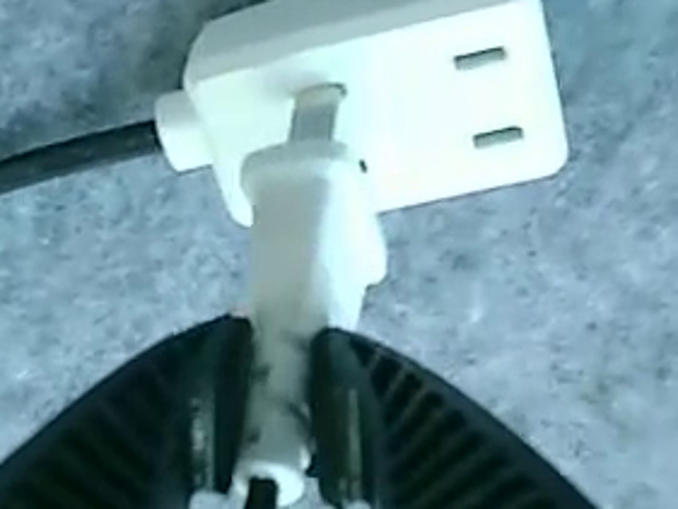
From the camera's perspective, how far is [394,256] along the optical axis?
0.159 m

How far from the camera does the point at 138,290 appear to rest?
16.5cm

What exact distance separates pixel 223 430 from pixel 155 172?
0.053 metres

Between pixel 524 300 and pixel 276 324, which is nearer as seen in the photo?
pixel 276 324

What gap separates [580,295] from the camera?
0.160 meters

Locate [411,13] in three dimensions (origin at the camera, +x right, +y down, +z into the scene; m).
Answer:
(0.009, -0.029, 0.131)

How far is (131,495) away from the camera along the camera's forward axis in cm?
9.9

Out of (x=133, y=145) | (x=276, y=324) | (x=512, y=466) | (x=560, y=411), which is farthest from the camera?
(x=560, y=411)

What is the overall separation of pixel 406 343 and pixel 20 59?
2.76 inches

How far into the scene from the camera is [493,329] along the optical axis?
16.5 cm

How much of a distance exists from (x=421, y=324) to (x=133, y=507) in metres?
0.075

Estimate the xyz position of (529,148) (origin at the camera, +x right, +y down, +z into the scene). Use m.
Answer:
(0.025, -0.014, 0.139)

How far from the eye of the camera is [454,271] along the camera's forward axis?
159 mm

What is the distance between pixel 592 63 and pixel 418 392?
5.3 cm

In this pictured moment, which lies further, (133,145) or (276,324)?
(133,145)

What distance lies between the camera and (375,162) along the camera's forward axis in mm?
143

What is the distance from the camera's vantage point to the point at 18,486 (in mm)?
96

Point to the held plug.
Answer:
[307, 213]
